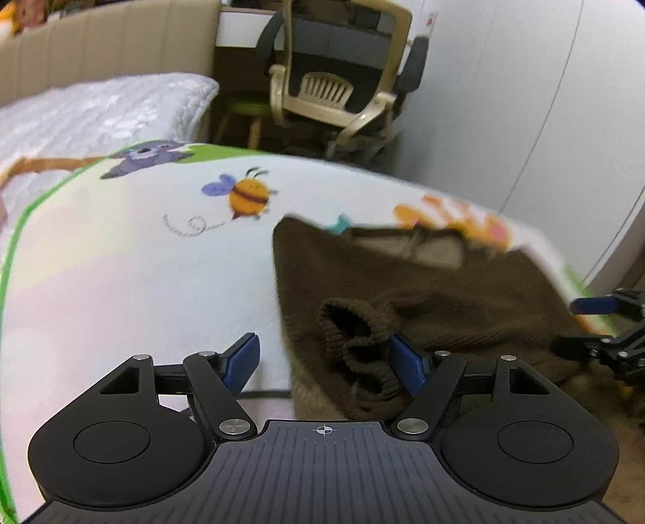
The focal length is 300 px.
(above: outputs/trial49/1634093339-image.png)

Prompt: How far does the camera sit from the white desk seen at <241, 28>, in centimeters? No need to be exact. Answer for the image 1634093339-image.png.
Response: 87 cm

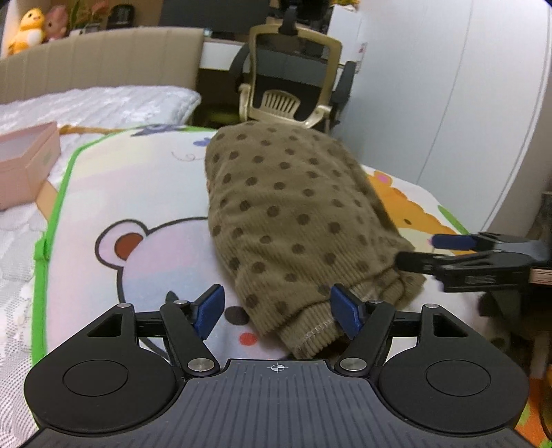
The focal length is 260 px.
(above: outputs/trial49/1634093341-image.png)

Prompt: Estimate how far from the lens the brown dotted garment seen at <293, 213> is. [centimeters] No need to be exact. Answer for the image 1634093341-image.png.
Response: 19 cm

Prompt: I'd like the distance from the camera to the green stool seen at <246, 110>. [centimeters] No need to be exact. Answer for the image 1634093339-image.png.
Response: 124 cm

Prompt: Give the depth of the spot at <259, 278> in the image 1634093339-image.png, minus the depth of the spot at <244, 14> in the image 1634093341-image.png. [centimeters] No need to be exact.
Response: -100 cm

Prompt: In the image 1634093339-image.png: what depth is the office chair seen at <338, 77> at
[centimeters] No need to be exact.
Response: 92 cm

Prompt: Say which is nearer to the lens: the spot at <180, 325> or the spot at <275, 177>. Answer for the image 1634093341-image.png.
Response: The spot at <180, 325>

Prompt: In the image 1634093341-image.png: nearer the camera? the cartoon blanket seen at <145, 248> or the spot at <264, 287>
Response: The spot at <264, 287>

